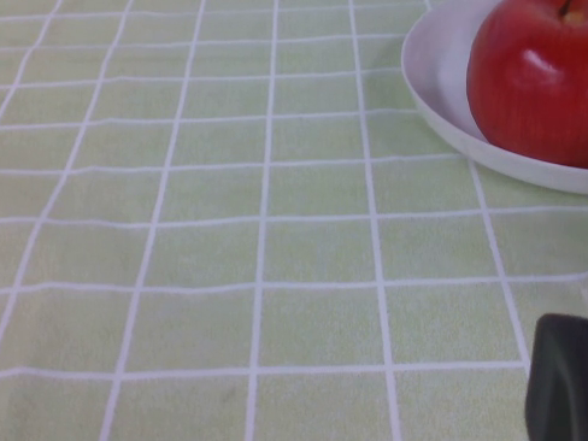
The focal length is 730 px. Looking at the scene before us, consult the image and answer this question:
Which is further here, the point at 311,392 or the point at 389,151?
the point at 389,151

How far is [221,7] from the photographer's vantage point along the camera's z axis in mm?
474

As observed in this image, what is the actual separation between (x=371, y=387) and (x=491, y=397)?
0.04 m

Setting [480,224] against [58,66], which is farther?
[58,66]

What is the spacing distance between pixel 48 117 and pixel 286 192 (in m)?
0.15

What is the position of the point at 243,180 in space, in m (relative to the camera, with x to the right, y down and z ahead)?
(-0.023, -0.019, 0.341)

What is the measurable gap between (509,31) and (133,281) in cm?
18.3

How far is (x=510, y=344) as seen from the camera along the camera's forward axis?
26.2cm

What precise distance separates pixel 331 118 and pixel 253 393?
16.7 centimetres

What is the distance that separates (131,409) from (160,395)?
0.01 meters

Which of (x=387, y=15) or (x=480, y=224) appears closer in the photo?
(x=480, y=224)

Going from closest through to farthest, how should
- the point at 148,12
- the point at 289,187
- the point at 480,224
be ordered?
the point at 480,224
the point at 289,187
the point at 148,12

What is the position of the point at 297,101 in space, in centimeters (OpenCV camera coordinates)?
(0.2, -6.3, 38.7)

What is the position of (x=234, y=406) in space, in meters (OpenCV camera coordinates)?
(-0.020, 0.064, 0.251)

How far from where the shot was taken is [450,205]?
0.32 m

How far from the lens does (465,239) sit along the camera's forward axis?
0.992 feet

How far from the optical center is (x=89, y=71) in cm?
42.5

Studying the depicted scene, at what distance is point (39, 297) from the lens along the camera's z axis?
0.30 metres

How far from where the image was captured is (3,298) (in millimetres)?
296

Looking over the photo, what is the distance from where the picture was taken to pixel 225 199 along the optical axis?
0.33 meters

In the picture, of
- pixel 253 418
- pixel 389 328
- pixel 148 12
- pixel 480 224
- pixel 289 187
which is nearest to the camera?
pixel 253 418

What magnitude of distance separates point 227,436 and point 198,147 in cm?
16.3

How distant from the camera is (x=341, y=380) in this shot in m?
0.26
